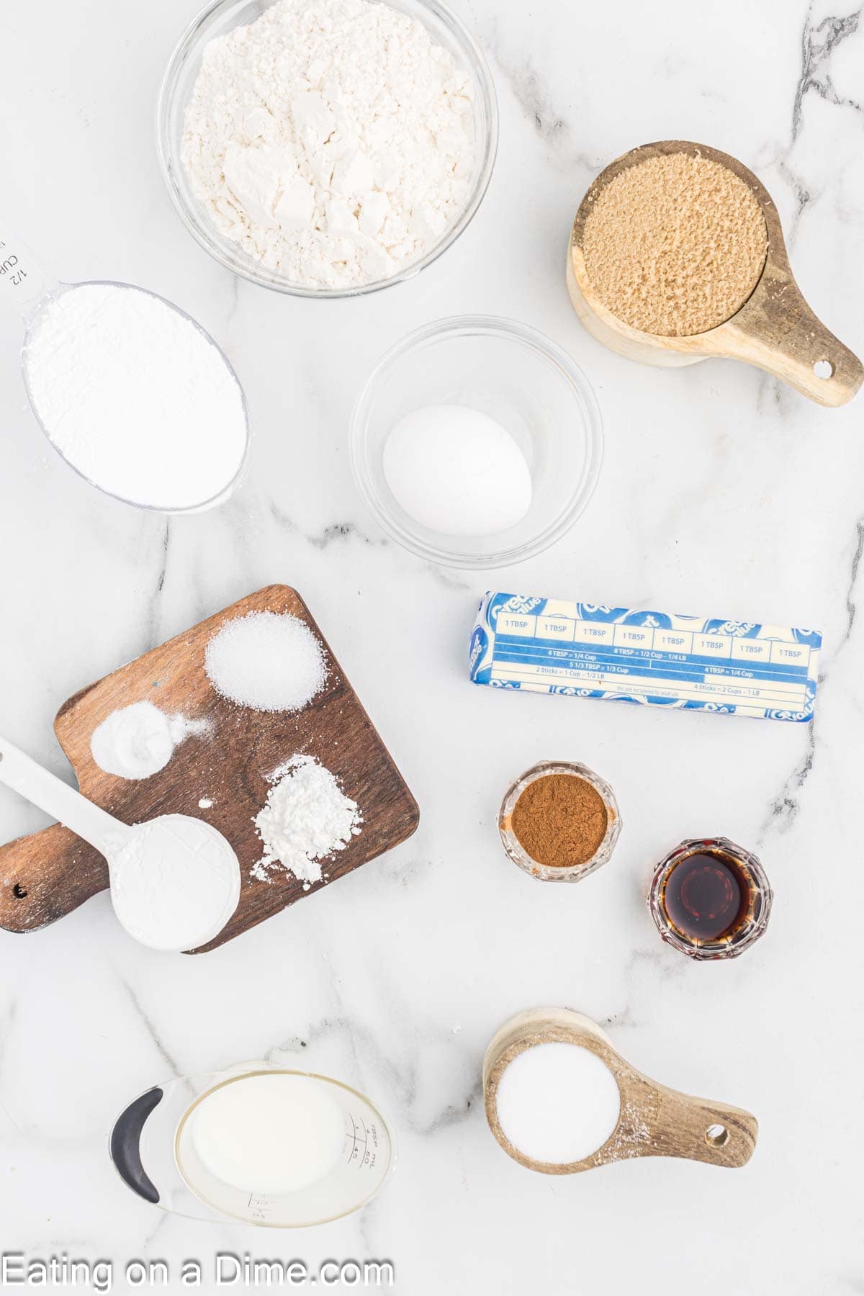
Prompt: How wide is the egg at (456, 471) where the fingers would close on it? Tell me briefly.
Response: Approximately 4.4cm.

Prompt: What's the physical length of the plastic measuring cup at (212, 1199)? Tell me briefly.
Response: Approximately 9.6cm.

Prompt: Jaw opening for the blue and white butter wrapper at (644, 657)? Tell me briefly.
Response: Close to 3.3cm.

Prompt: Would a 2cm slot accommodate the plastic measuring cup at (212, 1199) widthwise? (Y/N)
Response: N

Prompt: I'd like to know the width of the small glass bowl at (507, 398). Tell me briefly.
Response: Somewhere near 9.4cm.

